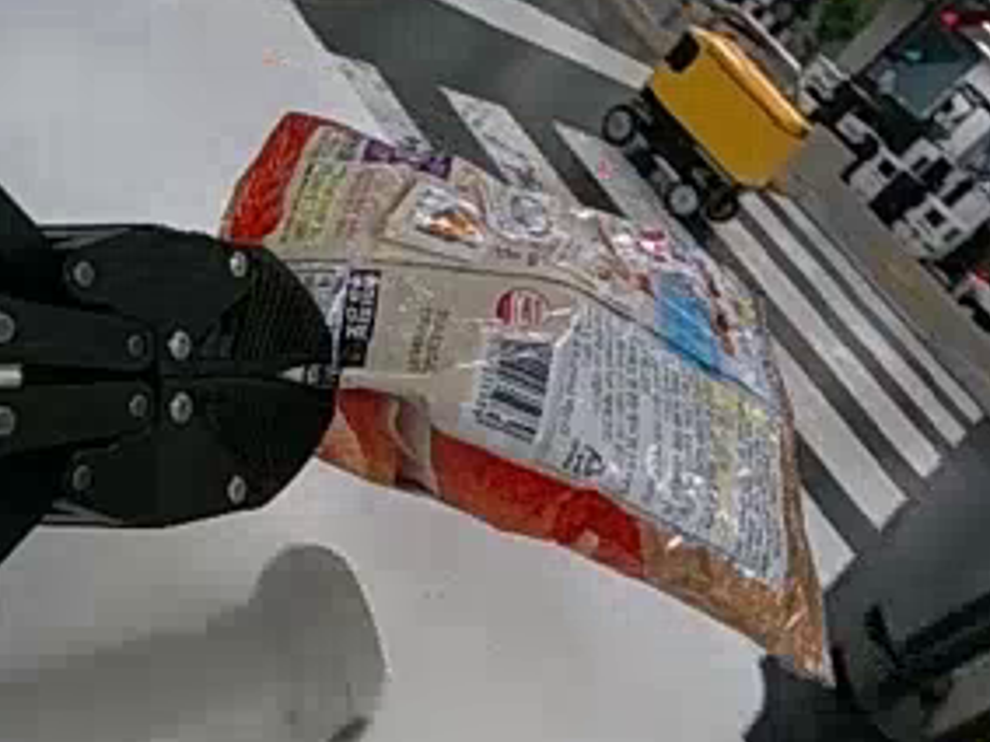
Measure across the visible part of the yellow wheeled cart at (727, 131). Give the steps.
Physical size: about 79.1 cm
Edge pixels: (661, 64), (774, 178)
Apparent size = sqrt((774 - 661)^2 + (178 - 64)^2) = 161 px
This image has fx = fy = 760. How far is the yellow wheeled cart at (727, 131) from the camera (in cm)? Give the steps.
Distance from the camera = focal length * physical size / apparent size = 760 * 79.1 / 161 = 373.4 cm
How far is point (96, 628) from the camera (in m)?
0.27
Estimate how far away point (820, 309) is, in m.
4.40
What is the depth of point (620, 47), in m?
5.83
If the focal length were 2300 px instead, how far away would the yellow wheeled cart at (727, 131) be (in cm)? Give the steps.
Distance from the camera = focal length * physical size / apparent size = 2300 * 79.1 / 161 = 1130.0 cm
